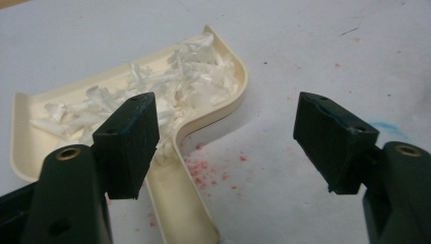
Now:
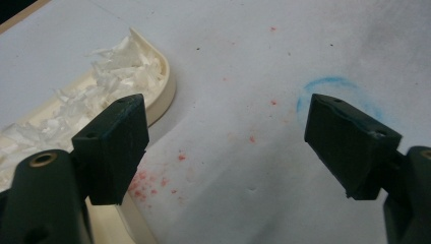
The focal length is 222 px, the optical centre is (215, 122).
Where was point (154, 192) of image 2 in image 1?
[214, 183]
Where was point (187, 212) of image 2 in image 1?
[245, 209]
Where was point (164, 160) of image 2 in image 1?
[226, 156]
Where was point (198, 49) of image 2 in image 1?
[266, 63]
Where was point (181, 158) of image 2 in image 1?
[242, 159]
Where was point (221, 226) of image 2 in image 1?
[275, 228]
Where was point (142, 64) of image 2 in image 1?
[218, 63]
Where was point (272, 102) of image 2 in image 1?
hidden
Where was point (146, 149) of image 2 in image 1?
[209, 143]
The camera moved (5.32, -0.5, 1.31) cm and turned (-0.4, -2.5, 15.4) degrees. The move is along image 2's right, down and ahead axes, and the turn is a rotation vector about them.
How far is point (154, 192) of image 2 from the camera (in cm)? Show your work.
Match in image 1: (214, 183)
Lens distortion: small
Without the rotation = (214, 183) rotated by (0.4, 2.5, -15.4) degrees = (240, 178)
Parallax in x = 240 - 154 = 86 px
Pixels from centre = 240 - 215 = 25 px
Depth = (focal length * move right - pixels from centre * move ahead) / parallax = (222 * 5.32 - 25 * 1.31) / 86 = (1181.04 - 32.75) / 86 = 1148.29 / 86 = 13.4 cm
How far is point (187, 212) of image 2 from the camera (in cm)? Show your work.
Match in image 1: (245, 209)
Lens distortion: small
Without the rotation = (245, 209) rotated by (0.4, 2.5, -15.4) degrees = (277, 196)
Parallax in x = 277 - 187 = 90 px
Pixels from centre = 277 - 215 = 62 px
Depth = (focal length * move right - pixels from centre * move ahead) / parallax = (222 * 5.32 - 62 * 1.31) / 90 = (1181.04 - 81.22) / 90 = 1099.82 / 90 = 12.2 cm
